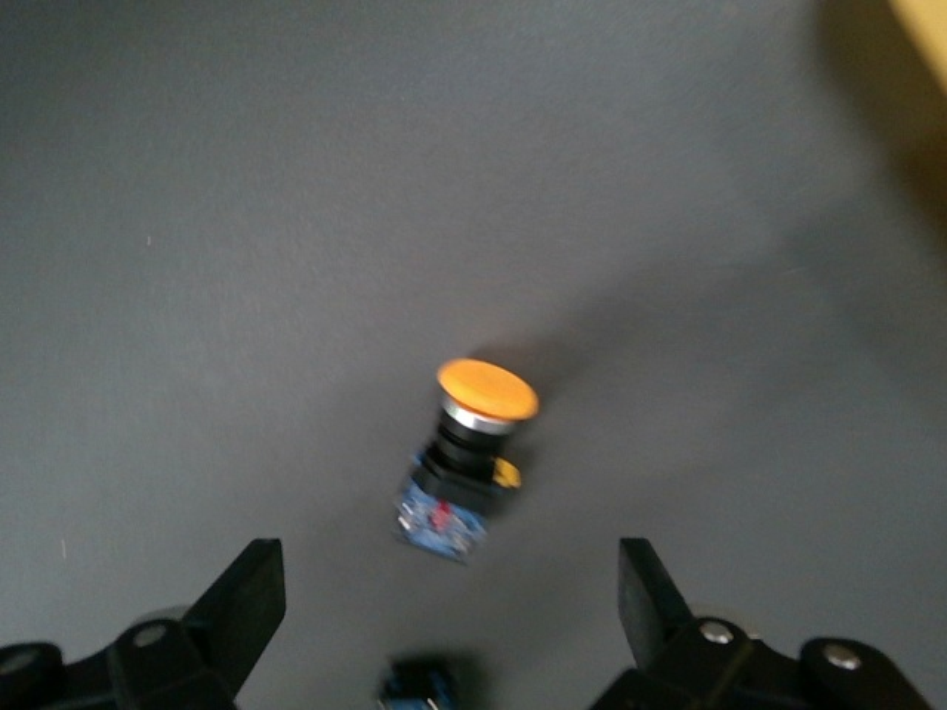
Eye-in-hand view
- The yellow-capped button at (484, 388) length?
(A) 4 centimeters
(B) 3 centimeters
- A
- What distance is the yellow-capped button at (484, 388) from the camera at?
(A) 32 centimeters
(B) 16 centimeters
(C) 11 centimeters
(D) 22 centimeters
- D
